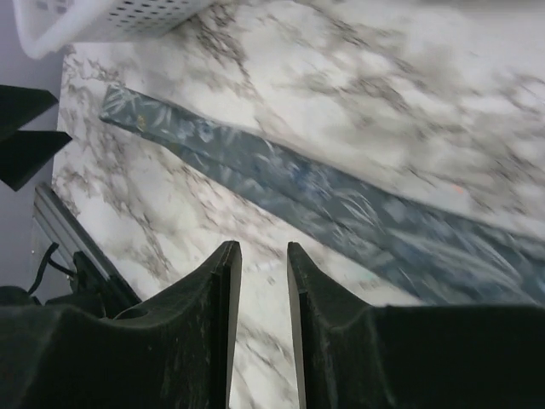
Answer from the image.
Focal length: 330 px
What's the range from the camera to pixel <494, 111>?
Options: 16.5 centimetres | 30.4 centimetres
16.5 centimetres

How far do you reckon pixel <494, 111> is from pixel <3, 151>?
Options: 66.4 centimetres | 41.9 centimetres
41.9 centimetres

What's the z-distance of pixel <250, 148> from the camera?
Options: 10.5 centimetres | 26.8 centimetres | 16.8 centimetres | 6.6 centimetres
26.8 centimetres

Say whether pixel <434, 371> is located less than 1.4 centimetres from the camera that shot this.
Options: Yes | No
No

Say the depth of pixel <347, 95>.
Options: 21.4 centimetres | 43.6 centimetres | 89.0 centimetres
21.4 centimetres

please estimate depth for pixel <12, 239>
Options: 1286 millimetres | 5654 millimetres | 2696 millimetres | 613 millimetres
613 millimetres

